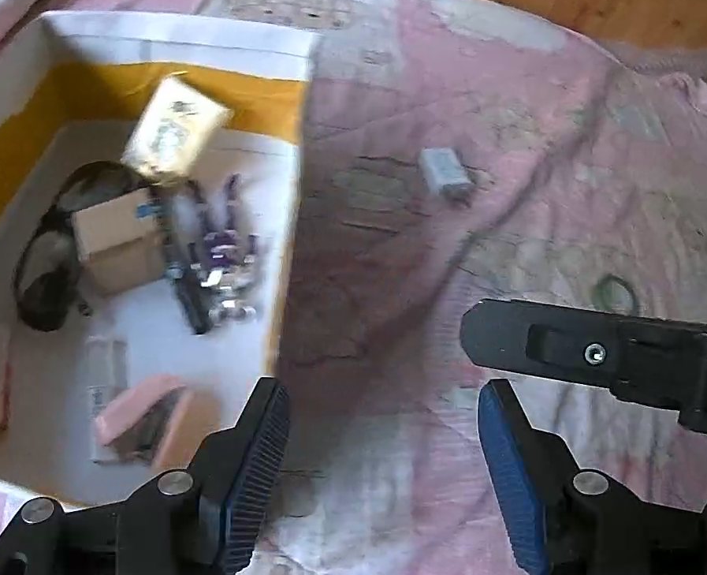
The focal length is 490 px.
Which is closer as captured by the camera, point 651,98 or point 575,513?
point 575,513

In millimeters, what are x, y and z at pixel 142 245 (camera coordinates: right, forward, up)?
(-133, 284, 25)

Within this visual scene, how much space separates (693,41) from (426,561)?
2.837 feet

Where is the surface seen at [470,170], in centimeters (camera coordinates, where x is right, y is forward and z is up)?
(10.9, 43.5, 10.9)

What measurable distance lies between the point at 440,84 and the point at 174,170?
31.4cm

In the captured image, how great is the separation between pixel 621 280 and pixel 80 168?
47.7cm

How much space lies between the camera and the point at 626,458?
30.9cm

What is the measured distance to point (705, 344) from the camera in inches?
3.08

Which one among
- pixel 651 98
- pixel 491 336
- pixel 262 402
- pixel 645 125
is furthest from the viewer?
pixel 651 98

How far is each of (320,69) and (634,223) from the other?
1.216ft

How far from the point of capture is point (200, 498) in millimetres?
78

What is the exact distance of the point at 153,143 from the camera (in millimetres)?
327

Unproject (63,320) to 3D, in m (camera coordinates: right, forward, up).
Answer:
(-0.195, 0.283, -0.024)

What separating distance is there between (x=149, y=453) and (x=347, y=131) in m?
0.320

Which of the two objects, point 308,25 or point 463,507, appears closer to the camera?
point 463,507

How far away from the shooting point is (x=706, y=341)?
7.8 cm

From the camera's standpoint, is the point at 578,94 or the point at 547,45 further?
the point at 547,45

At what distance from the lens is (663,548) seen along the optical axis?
61 mm

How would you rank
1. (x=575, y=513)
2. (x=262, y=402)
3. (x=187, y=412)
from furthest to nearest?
(x=187, y=412), (x=262, y=402), (x=575, y=513)

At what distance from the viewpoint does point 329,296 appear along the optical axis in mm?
340

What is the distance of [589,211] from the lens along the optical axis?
44.0 cm

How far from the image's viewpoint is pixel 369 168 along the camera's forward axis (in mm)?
411

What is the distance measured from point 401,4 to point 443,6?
62 millimetres
